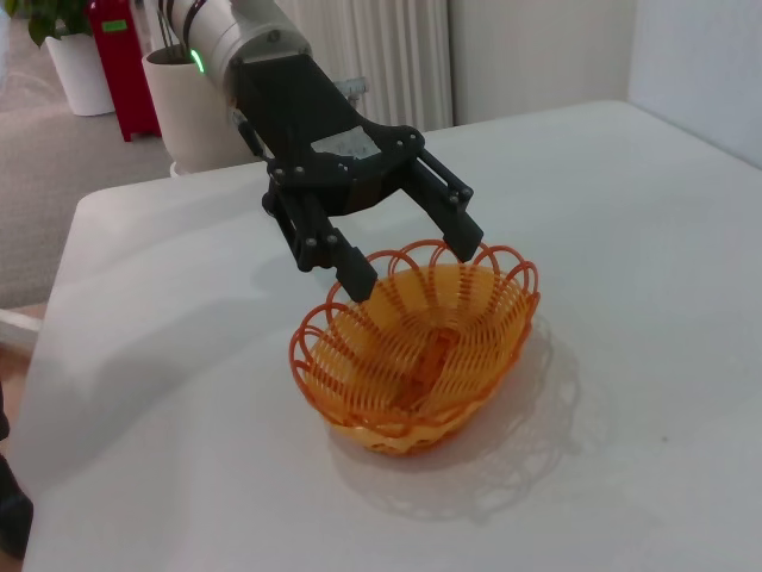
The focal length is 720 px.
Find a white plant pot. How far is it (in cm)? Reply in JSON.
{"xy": [75, 56], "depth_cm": 278.5}
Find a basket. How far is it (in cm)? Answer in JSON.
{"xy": [395, 368], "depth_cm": 40.4}
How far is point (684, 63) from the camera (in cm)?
68.9
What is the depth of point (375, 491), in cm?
34.4
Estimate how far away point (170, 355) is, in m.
0.46
